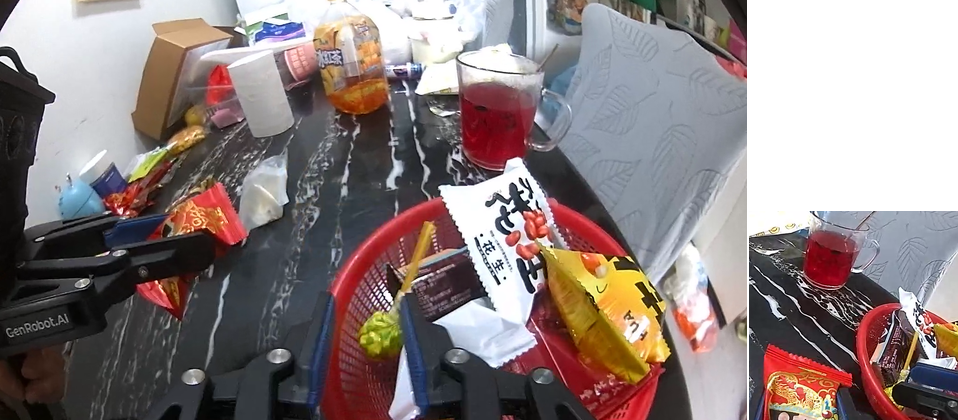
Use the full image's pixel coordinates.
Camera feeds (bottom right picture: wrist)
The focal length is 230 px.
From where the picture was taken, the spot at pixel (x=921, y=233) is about 60.0 cm away.
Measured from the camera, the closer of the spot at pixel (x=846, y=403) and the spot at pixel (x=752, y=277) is the spot at pixel (x=846, y=403).
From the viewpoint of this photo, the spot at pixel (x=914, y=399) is 15.6 cm away.
